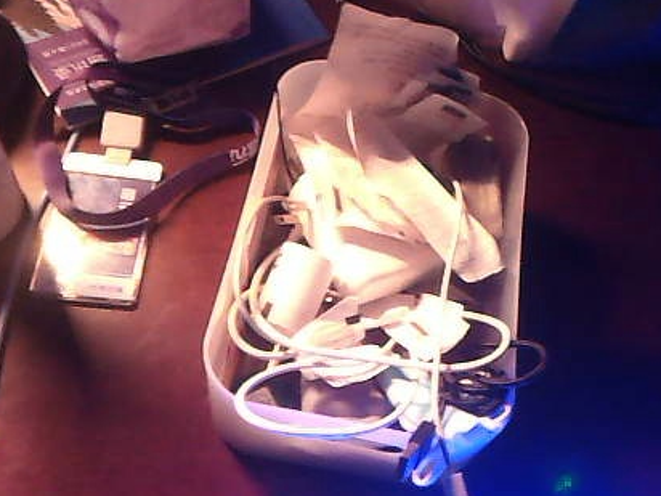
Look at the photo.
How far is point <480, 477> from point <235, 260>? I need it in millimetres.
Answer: 186
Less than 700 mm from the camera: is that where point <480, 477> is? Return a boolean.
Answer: true
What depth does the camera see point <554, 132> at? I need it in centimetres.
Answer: 54.8
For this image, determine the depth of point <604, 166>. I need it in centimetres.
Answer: 53.6
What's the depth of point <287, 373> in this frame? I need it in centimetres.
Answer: 36.8
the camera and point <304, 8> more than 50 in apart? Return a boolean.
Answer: false
